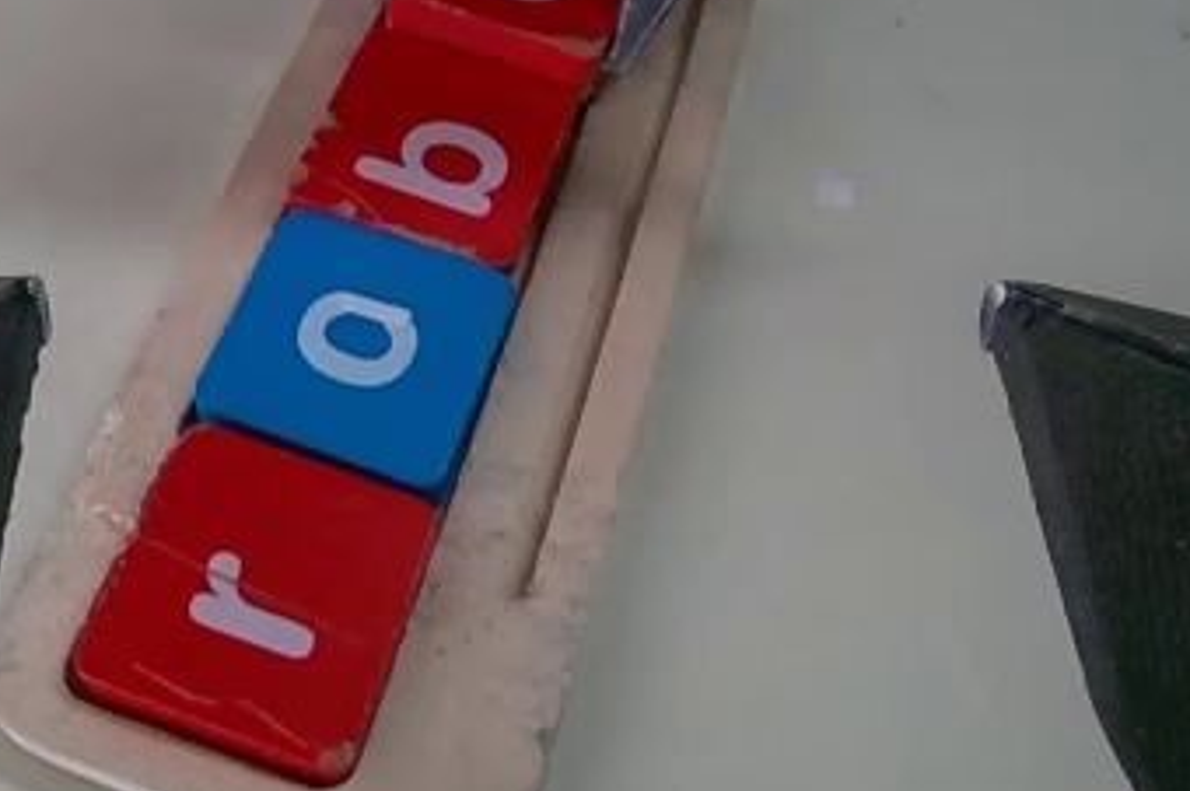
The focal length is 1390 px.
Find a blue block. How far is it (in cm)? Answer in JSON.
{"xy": [365, 337], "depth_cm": 16.9}
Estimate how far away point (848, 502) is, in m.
0.167
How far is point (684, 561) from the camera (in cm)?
16.2
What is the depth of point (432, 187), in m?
0.182
